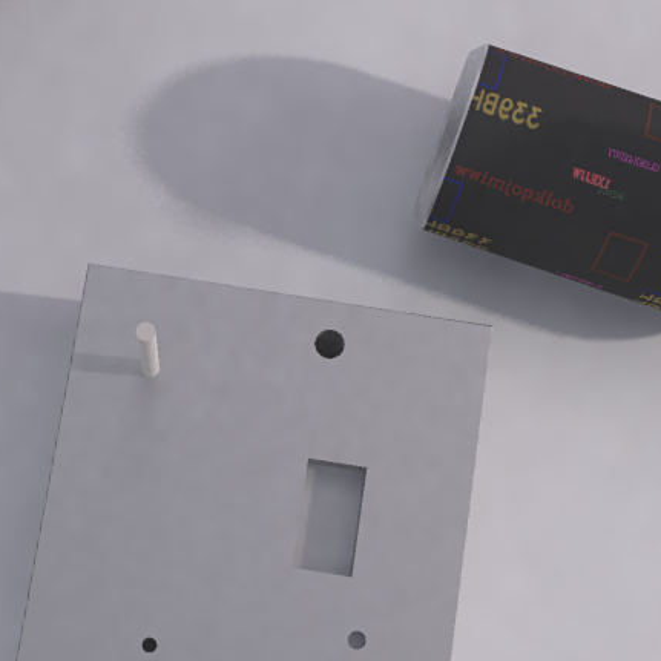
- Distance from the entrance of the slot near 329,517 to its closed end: 0.9 cm
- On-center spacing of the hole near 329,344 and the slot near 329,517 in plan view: 5.6 cm
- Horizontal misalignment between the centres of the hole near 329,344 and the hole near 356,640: 9.4 cm
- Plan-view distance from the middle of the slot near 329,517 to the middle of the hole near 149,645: 6.9 cm
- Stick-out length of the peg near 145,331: 4.9 cm
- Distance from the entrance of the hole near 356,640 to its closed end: 0.5 cm
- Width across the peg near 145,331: 0.6 cm
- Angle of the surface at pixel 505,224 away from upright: 26 degrees
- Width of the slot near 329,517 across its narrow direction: 1.9 cm
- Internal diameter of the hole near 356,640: 0.6 cm
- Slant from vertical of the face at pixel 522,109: 85 degrees
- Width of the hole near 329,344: 1.0 cm
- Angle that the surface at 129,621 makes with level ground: 0 degrees
